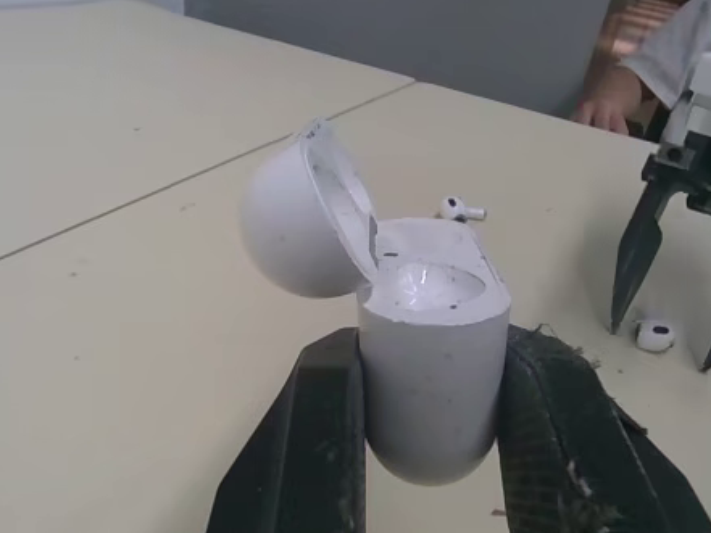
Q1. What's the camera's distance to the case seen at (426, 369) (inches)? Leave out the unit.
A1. 3.1

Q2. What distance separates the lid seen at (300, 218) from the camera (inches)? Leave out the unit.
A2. 3.0

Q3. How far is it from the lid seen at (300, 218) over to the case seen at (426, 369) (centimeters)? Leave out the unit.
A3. 2.4

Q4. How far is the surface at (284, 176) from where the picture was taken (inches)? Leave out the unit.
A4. 3.1

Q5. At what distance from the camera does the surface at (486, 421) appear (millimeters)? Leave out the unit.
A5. 81

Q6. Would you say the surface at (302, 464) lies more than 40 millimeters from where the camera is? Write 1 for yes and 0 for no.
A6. 1

